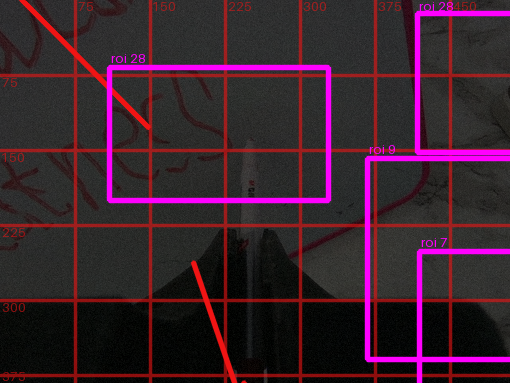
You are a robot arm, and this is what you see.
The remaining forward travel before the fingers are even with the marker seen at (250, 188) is 2.7 centimeters.
